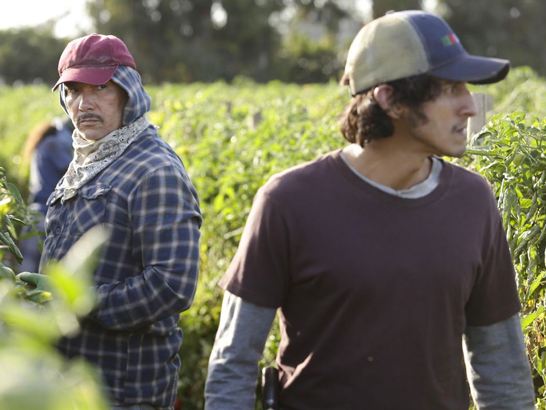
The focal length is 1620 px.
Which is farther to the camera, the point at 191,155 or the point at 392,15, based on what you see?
the point at 191,155

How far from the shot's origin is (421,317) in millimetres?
3775

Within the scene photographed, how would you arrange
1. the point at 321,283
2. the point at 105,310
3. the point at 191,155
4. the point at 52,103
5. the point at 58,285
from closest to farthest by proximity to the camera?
the point at 58,285 → the point at 321,283 → the point at 105,310 → the point at 191,155 → the point at 52,103

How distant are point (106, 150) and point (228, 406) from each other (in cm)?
173

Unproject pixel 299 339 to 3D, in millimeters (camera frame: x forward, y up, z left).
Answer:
(3899, -324, -64)

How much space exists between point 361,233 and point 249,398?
487mm

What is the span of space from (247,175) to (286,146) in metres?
0.51

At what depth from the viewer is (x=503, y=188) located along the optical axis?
536 centimetres

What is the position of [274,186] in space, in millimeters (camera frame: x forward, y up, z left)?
(3820, 44, -5)

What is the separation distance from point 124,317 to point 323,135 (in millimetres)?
3763

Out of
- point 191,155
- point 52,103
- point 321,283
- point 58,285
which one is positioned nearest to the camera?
point 58,285

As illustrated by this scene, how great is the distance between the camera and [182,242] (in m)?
4.99

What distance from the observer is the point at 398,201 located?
3.79m

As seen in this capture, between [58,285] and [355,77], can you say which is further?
[355,77]

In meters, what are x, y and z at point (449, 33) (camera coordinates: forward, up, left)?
(3.98, 0.42, -0.43)

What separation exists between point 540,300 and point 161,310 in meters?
1.29

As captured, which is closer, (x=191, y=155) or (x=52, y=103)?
(x=191, y=155)

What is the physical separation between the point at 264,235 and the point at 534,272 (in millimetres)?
1754

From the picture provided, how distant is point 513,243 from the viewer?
17.9ft

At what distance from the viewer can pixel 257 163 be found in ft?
30.3

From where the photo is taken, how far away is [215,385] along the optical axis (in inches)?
151

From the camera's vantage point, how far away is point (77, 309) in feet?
5.08

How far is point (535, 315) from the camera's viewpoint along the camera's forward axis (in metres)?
5.01
